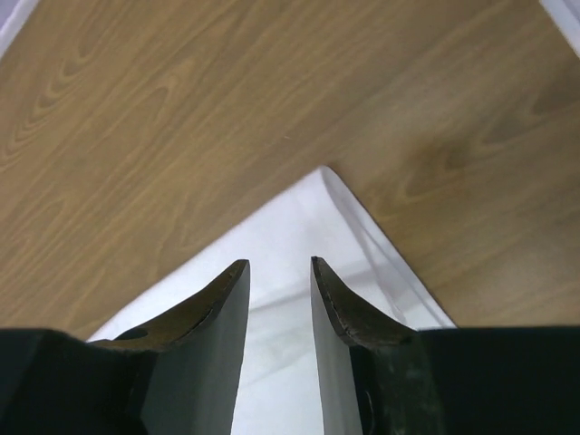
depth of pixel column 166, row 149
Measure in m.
0.272 metres.
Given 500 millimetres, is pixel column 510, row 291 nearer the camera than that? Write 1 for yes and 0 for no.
1
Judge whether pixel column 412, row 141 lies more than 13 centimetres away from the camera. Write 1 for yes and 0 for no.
1
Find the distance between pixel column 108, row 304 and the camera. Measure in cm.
It's about 32.1 centimetres away.
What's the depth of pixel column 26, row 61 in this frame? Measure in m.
It's roughly 0.309 metres from the lens.
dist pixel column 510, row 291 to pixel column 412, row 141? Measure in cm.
Roughly 10.4 centimetres.
